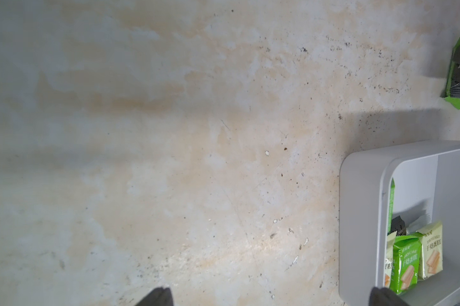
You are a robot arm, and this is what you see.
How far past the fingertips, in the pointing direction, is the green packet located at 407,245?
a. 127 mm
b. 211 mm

a

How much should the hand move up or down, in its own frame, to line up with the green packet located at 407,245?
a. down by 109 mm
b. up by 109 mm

a

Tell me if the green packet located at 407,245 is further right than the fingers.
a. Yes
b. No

a

